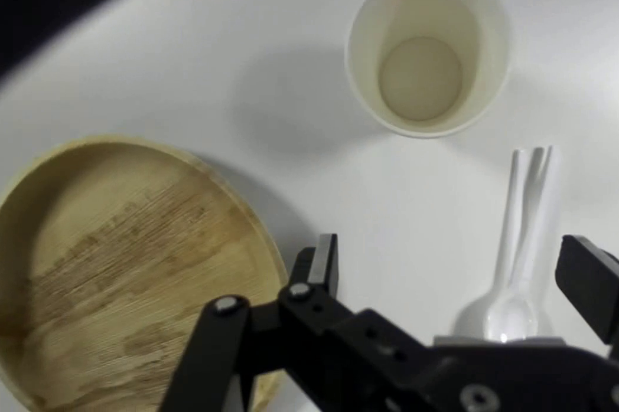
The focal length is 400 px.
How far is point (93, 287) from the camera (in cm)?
33.0
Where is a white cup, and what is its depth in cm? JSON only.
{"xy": [428, 42], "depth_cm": 27.0}
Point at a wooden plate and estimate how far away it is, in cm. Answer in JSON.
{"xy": [132, 238], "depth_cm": 32.0}
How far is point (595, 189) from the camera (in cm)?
28.6
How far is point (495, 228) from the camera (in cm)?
29.6
